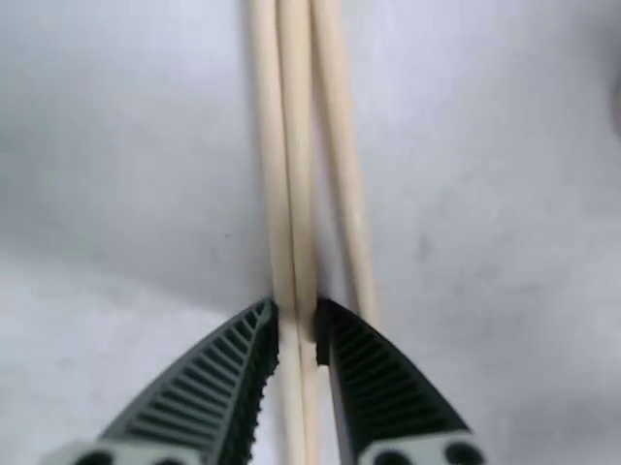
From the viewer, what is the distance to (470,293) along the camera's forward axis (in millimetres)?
120

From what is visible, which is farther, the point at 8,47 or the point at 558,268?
the point at 558,268

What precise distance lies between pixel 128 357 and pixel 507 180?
0.118 meters

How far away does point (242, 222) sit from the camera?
0.110 metres

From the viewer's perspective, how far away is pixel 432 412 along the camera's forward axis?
8.6cm

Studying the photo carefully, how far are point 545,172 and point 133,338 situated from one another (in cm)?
11.8

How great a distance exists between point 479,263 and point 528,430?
7.3cm

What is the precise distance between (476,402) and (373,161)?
90 millimetres

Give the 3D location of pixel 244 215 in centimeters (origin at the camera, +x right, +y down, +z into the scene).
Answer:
(-1.7, -0.4, 10.9)

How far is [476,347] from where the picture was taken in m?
0.130

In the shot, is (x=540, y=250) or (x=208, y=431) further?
(x=540, y=250)

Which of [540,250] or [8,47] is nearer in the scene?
[8,47]

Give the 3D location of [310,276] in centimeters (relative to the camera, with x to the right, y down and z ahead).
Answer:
(0.0, 1.2, 11.6)

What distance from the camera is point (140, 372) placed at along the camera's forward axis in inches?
5.30

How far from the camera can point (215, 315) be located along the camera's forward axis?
12.5cm

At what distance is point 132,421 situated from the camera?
85mm

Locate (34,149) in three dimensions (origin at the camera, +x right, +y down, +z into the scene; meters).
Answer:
(-0.061, -0.018, 0.096)

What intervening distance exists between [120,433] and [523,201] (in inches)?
3.93

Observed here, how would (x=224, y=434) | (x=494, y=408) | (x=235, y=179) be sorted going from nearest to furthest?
(x=224, y=434)
(x=235, y=179)
(x=494, y=408)

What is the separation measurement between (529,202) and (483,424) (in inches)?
3.27

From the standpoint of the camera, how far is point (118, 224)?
0.358 ft

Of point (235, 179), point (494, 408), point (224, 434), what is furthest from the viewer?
point (494, 408)

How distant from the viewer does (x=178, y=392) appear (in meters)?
0.090
